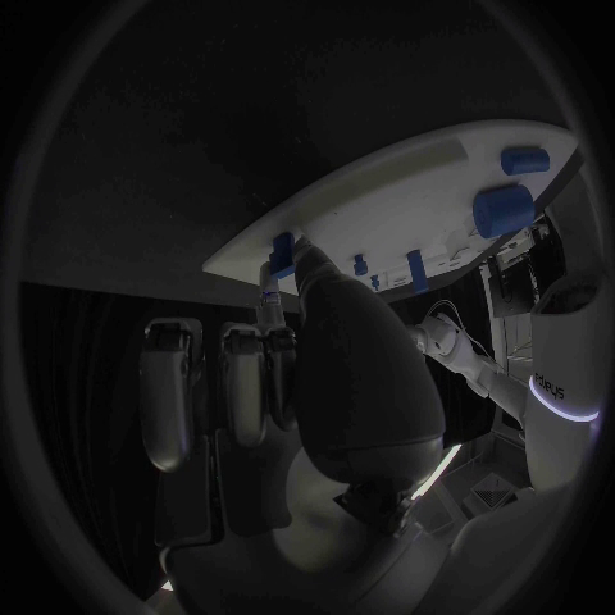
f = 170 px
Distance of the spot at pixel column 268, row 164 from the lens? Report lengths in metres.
0.083
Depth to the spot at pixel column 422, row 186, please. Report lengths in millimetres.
78
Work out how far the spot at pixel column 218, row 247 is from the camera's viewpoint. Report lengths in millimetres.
143
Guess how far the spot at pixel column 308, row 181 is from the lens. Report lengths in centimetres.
9.9
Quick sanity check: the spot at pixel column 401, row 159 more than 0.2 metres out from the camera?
No
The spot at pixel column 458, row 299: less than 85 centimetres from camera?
No
